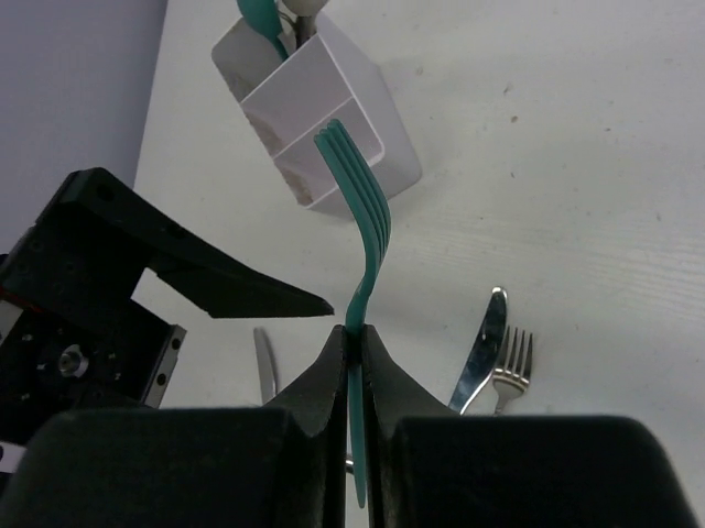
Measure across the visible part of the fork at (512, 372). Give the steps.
Physical span ≈ 2.6 cm
Opposite edges: (495, 370), (530, 375)
Span in the image = √((530 − 495)² + (375 − 370)²) = 35 px
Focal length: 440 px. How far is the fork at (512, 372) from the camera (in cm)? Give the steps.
Depth = focal length × physical span ÷ span in the image = 440 × 2.6 ÷ 35 = 32.7 cm
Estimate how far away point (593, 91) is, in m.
0.324
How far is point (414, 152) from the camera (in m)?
0.399
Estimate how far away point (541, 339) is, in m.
0.330
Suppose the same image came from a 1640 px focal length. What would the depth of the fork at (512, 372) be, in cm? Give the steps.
Depth = focal length × physical span ÷ span in the image = 1640 × 2.6 ÷ 35 = 121.8 cm
